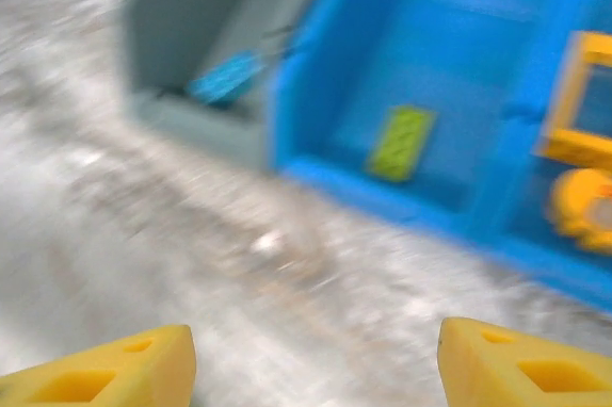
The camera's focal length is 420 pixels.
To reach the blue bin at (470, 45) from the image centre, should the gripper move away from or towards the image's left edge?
Away from.

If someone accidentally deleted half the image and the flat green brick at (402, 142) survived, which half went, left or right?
Left.

